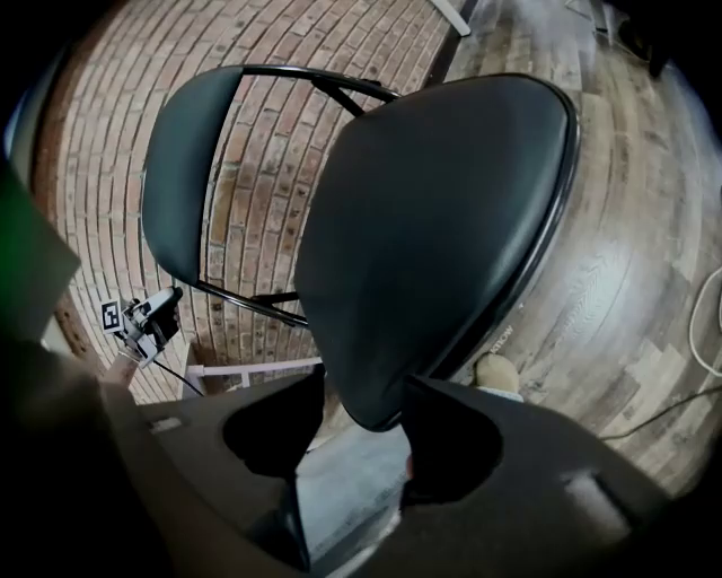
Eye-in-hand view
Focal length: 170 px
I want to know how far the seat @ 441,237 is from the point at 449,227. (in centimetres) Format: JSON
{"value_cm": 0.9}

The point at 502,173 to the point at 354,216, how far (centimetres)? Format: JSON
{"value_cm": 12.8}

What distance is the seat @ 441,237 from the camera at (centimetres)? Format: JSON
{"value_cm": 10.9}

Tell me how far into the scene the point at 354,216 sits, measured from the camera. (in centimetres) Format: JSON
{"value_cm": 16.3}

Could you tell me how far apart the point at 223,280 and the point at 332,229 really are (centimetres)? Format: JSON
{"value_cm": 53.8}

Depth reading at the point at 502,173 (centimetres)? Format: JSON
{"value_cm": 7.5}

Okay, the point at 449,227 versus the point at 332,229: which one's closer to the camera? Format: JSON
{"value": "point at 449,227"}

